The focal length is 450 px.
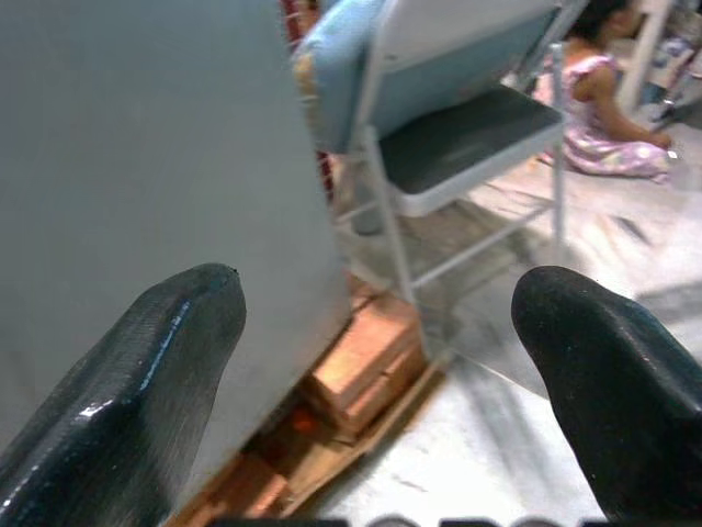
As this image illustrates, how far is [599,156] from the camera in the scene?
120.6 cm

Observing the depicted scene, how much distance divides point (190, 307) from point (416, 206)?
0.65 metres

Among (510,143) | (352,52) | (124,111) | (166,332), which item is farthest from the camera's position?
(510,143)

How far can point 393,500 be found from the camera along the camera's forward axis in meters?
0.74

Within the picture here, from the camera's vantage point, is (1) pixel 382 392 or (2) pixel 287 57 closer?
(2) pixel 287 57

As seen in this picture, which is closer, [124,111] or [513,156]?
[124,111]

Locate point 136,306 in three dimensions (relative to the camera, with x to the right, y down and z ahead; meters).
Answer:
(-0.037, 0.008, 0.076)

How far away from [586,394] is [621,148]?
52.34 inches

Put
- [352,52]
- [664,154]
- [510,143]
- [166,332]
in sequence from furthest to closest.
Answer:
1. [664,154]
2. [510,143]
3. [352,52]
4. [166,332]

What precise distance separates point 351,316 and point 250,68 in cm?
44.9

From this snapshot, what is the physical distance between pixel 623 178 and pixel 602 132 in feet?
0.45

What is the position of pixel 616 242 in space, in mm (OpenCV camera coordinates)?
(621, -44, 1063)

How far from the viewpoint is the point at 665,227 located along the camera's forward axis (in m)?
1.07

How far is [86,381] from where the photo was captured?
0.06m

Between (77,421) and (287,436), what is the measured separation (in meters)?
0.84

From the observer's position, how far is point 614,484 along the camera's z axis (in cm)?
7.0

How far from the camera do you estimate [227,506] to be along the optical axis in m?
0.70

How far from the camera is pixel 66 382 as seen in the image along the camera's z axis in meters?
0.06

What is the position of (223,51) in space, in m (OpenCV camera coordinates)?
(-0.121, -0.191, 0.407)

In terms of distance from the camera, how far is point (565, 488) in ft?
2.38

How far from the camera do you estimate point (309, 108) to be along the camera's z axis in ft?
1.95

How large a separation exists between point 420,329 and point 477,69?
0.46 m
